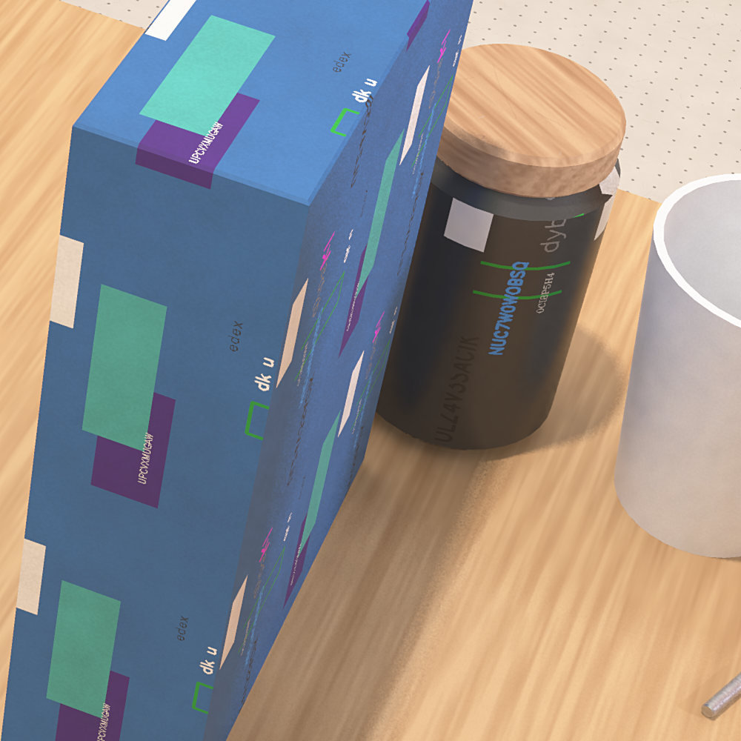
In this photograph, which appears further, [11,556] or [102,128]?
[11,556]

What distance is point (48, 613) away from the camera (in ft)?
2.041

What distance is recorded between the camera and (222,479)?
0.575 metres

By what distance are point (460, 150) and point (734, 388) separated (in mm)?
107

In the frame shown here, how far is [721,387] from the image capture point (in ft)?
2.350

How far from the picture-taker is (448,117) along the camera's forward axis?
716mm

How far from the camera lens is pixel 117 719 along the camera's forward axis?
2.096 ft

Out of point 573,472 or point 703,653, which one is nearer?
point 703,653

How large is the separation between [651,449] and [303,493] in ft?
0.454

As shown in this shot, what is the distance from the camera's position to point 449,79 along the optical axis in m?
0.669

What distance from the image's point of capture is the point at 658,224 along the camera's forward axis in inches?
28.66

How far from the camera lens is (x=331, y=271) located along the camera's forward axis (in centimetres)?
57.9

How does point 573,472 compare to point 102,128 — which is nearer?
point 102,128

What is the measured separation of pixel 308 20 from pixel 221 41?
0.025 meters

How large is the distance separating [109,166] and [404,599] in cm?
24.3

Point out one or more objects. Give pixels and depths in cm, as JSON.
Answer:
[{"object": "jar", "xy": [503, 248], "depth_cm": 72.5}]

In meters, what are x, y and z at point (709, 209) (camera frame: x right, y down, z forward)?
(0.105, -0.050, 0.755)

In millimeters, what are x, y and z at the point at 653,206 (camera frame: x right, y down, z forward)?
(106, -61, 907)
